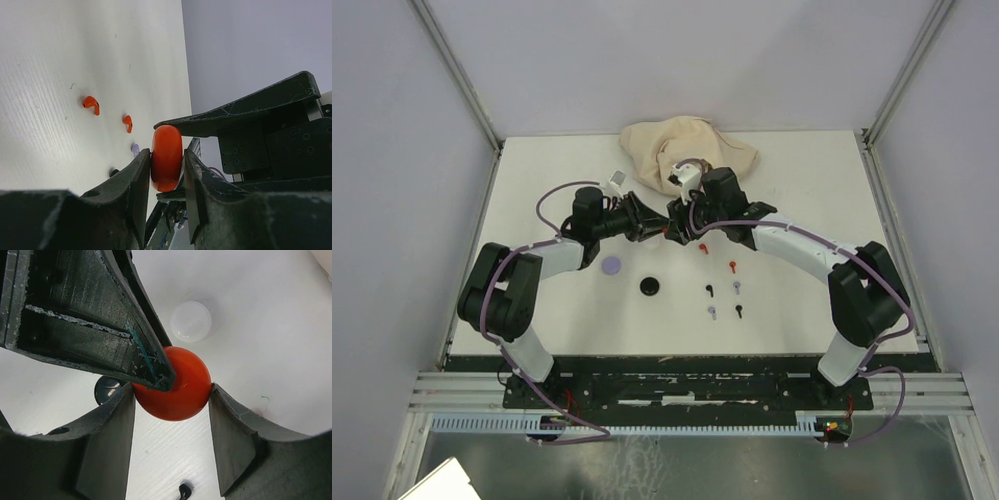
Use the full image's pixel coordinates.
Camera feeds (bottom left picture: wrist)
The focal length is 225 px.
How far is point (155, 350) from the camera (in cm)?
11.6
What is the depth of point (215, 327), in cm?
27.4
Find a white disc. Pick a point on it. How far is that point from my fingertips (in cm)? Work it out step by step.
Where the fingertips would meet: pixel (173, 387), depth: about 14.9 cm
White disc: pixel (191, 322), depth: about 26.2 cm
Forward = object depth - fingertip depth = 26.2 - 14.9 = 11.3 cm
Right of the fingertips: about 2.0 cm
Down from the fingertips: about -6.4 cm
Distance = sqrt(forward^2 + right^2 + down^2) = sqrt(11.3^2 + 2.0^2 + (-6.4)^2) = 13.1 cm
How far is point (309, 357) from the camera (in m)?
0.249
